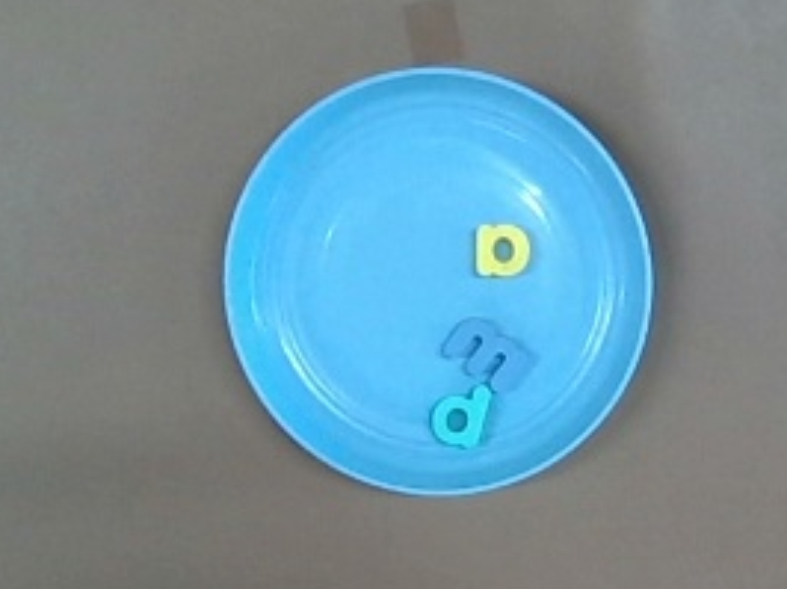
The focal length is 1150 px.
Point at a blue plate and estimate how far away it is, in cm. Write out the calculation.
Pixel: (350, 261)
Opposite edges: (226, 281), (652, 281)
Apparent size = 652 - 226 = 426 px
Physical size: about 19.7 cm
Depth = focal length * physical size / apparent size = 1150 * 19.7 / 426 = 53.2 cm
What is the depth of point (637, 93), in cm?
54.0
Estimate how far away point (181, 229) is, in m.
0.547
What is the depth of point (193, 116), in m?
0.540
